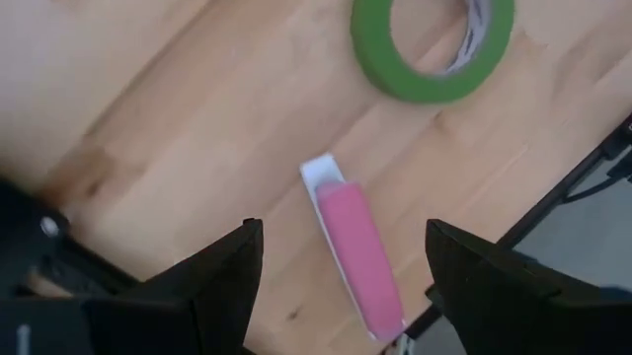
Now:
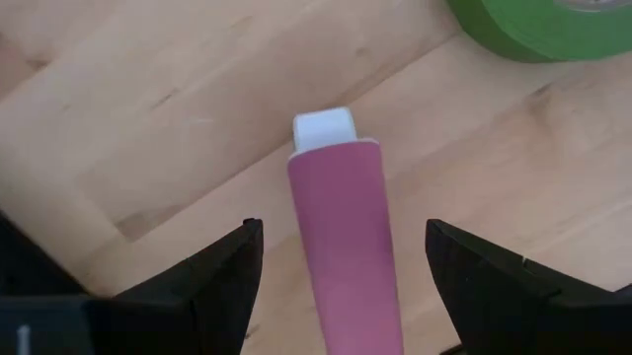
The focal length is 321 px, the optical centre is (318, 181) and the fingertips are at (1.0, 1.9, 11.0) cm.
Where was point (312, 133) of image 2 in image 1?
[313, 173]
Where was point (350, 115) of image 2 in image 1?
[332, 157]
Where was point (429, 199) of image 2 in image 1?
[392, 193]
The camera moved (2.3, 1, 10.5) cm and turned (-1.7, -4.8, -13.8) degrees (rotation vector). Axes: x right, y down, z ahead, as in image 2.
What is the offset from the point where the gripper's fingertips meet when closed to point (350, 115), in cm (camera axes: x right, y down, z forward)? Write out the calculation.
Same point in image 1: (332, 157)
Lens distortion: small
Corrected for the turn = (332, 157) rotated by (1.7, 4.8, 13.8) degrees = (365, 155)
Parallax in y = 155 - 115 = 40 px
Pixels from centre = 155 - 181 = -26 px
Depth = (focal length * move down - pixels from centre * move ahead) / parallax = (321 * 1 - (-26) * 10.5) / 40 = (321 - (-273)) / 40 = 594 / 40 = 14.8 cm
Right of the camera = (x - centre x) * depth / focal length = (350 - 318) * 14.8 / 321 = 1.5 cm
Down from the camera = (y - centre y) * depth / focal length = (115 - 181) * 14.8 / 321 = -3.0 cm
Offset = (right, down, depth) - fingertips = (1.5, -3.0, 14.8) - (1.0, 1.9, 11.0) = (0.5, -4.9, 3.8) cm
Between the fingers? no
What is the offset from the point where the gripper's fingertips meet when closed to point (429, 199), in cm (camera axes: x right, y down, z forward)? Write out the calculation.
Same point in image 1: (392, 193)
Lens distortion: small, but there's too little parallax to triangulate reliably
Depth ~ 18.6 cm
Right of the camera = (x - centre x) * depth / focal length = (429 - 318) * 18.6 / 321 = 6.4 cm
Down from the camera = (y - centre y) * depth / focal length = (199 - 181) * 18.6 / 321 = 1.0 cm
Offset = (right, down, depth) - fingertips = (6.4, 1.0, 18.6) - (1.0, 1.9, 11.0) = (5.4, -0.9, 7.6) cm
Between the fingers? no
